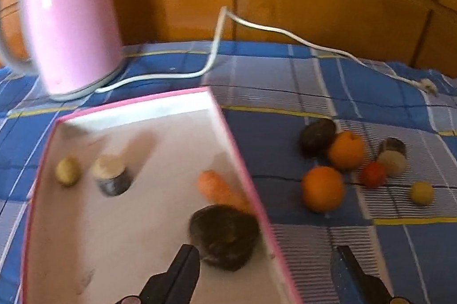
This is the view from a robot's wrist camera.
Input: In a left-right mirrored copy of this photo, which side shows the orange seen at (321, 185), left or right?
Output: Left.
Input: If the image is covered over from the top downward, is the orange seen at (321, 185) hidden before the dark fruit seen at (316, 138)?
Output: No.
Input: If the image centre were the origin and the x-axis pointed right, would the red fruit seen at (373, 173)'s x value be negative or positive?
Output: Positive.
